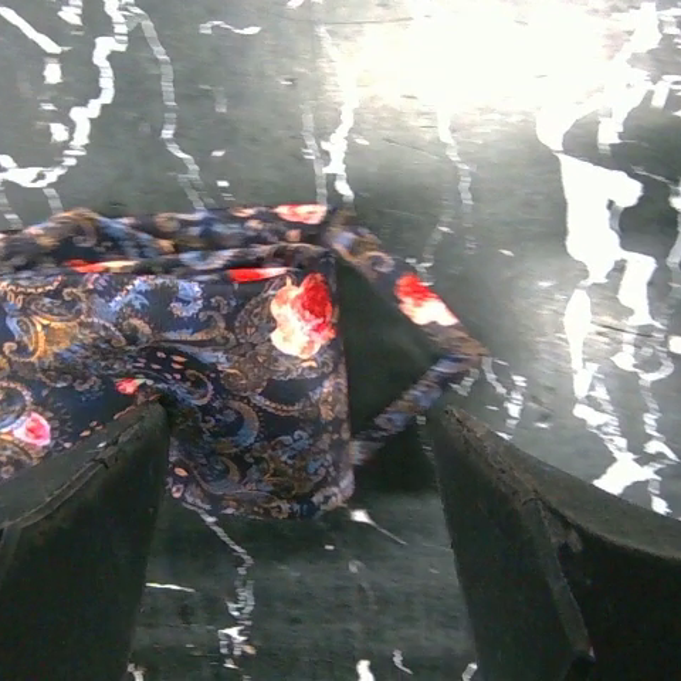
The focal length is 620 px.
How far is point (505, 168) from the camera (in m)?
0.151
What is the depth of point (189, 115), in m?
0.156
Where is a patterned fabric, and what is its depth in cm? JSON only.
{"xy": [71, 318], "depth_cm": 12.2}
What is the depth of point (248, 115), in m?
0.155
